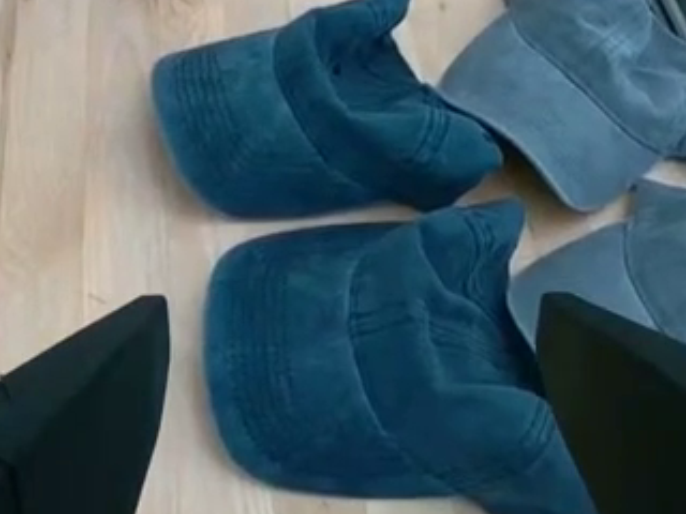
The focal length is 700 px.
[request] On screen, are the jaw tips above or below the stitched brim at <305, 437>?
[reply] above
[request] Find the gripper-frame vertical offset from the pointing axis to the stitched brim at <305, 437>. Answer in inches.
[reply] down: 6.7
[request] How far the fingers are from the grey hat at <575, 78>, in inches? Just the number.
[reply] 16.2
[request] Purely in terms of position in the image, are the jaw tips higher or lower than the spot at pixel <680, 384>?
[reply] higher
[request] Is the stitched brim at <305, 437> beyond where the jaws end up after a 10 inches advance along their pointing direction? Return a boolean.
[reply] false
